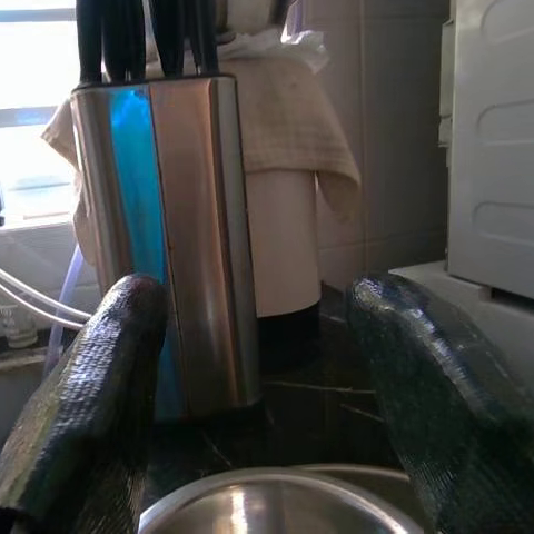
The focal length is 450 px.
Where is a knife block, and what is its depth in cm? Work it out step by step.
Location: (167, 234)
Endpoints: (148, 81), (180, 419)
Apparent span = √((180 − 148)² + (419 − 81)²) = 340 px
Real span ≈ 22.9 cm
Depth = focal length × real span / apparent span = 450 × 22.9 / 340 = 30.3 cm
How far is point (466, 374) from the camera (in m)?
0.061
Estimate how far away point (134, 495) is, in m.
0.069
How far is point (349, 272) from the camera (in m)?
0.643
